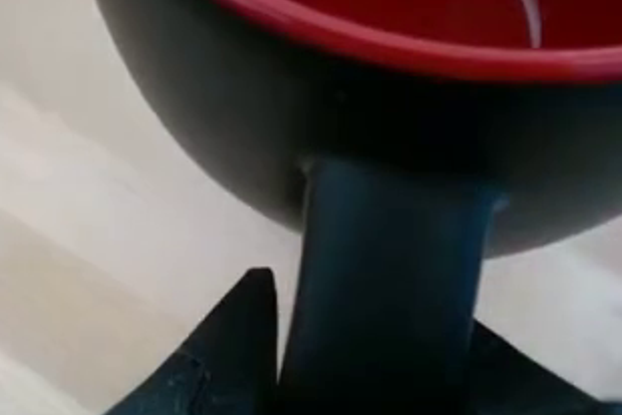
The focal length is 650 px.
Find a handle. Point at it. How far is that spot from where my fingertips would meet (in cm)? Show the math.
Where the fingertips would meet: pixel (316, 296), depth ≈ 10.9 cm
Handle: pixel (370, 411), depth ≈ 7.2 cm
Ahead = object depth - fingertip depth = 7.2 - 10.9 = -3.7 cm
Right of the fingertips ≈ 0.3 cm
Down from the fingertips ≈ 0.7 cm
Straight-line distance = sqrt(ahead^2 + right^2 + down^2) = sqrt((-3.7)^2 + 0.3^2 + 0.7^2) = 3.8 cm
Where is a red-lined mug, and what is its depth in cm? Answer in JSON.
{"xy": [460, 23], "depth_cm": 14.2}
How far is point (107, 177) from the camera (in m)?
0.269
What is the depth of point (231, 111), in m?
0.078
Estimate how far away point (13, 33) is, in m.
0.289
